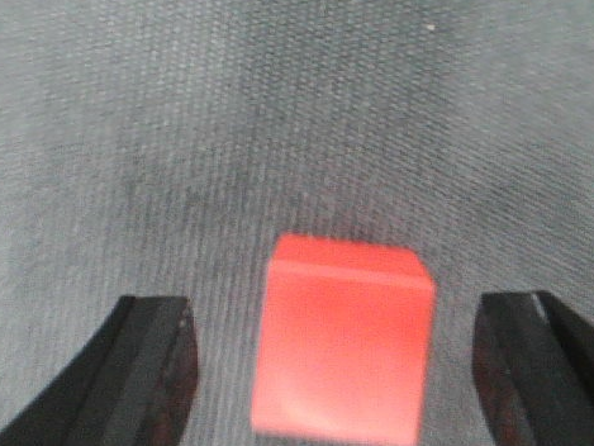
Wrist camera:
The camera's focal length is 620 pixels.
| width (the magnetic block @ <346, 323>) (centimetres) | 3 |
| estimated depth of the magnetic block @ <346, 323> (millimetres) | 126 |
